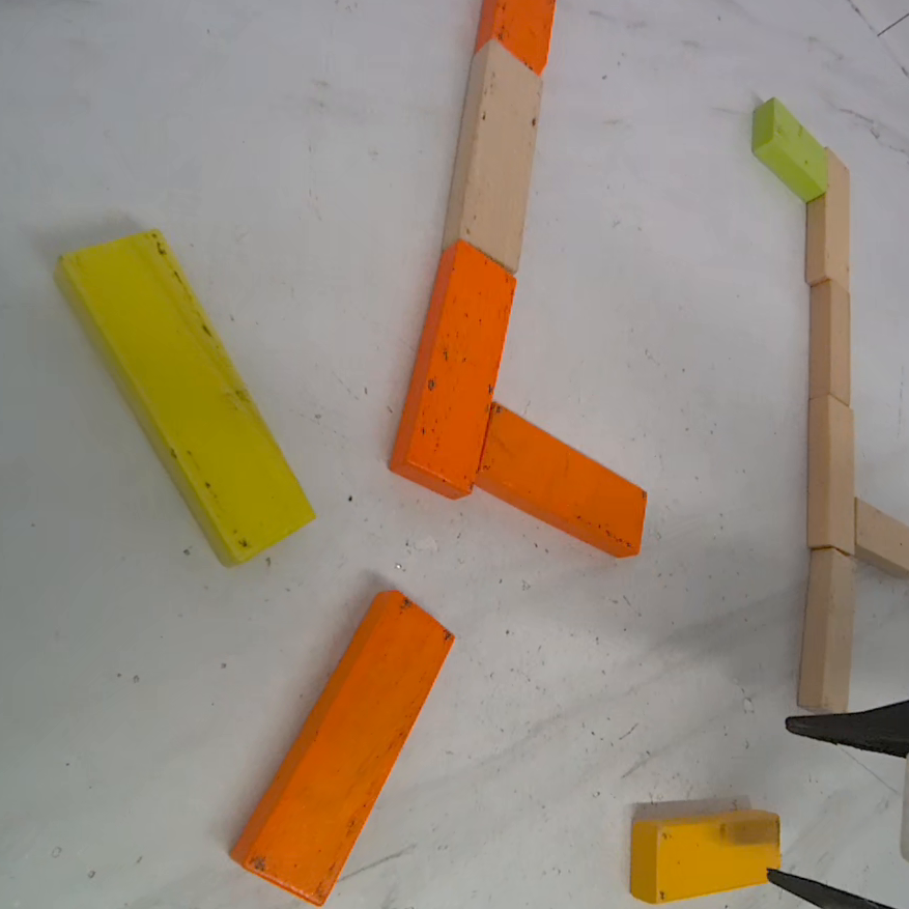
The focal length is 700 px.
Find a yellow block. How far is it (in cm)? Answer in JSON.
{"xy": [183, 395], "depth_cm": 19.6}
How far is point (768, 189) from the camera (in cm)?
43.3
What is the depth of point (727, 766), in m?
0.35
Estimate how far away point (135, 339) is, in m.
0.19
